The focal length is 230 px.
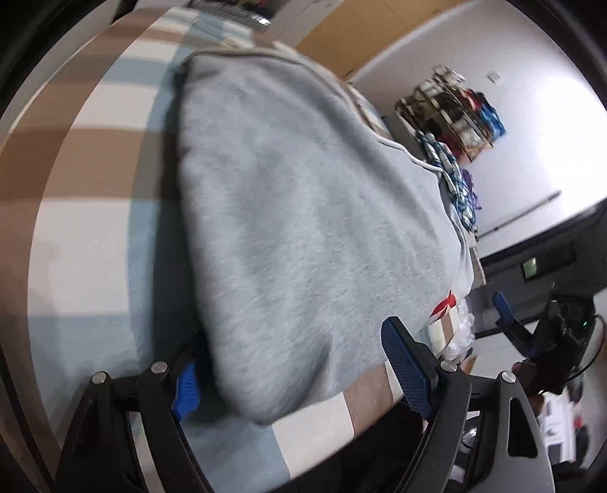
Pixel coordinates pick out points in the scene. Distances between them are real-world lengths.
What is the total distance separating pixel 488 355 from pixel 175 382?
2866 mm

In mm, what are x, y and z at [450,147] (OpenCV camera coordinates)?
(948, -708, 1130)

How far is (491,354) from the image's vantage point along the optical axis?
173.5cm

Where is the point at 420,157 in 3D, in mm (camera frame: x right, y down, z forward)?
(343, -292, 556)

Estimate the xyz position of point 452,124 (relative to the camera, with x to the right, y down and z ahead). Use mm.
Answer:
(957, -849, 1055)

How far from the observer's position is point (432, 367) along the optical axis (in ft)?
0.24

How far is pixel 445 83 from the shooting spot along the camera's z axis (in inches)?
39.42

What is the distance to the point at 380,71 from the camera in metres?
1.63

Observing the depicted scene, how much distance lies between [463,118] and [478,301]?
1.83 metres

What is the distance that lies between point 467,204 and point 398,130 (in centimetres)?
30.7

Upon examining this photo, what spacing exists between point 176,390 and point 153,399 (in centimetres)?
1.1

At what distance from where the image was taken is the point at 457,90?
0.95 metres

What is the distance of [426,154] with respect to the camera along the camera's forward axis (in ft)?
1.81

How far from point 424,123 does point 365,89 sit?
95.2 centimetres

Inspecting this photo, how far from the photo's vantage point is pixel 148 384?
63 mm

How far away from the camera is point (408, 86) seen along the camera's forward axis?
4.730 feet

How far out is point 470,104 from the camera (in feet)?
3.00
